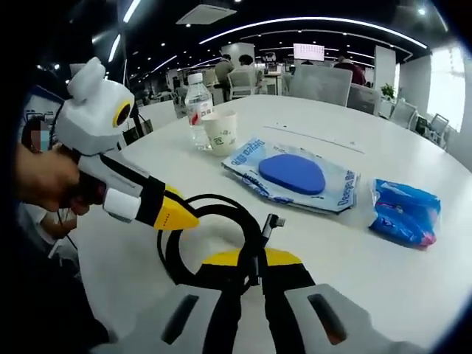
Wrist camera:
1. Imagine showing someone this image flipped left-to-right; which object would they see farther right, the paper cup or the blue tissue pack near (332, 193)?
The paper cup
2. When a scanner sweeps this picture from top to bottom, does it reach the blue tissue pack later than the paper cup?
Yes
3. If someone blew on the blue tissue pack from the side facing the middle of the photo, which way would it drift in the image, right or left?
Right
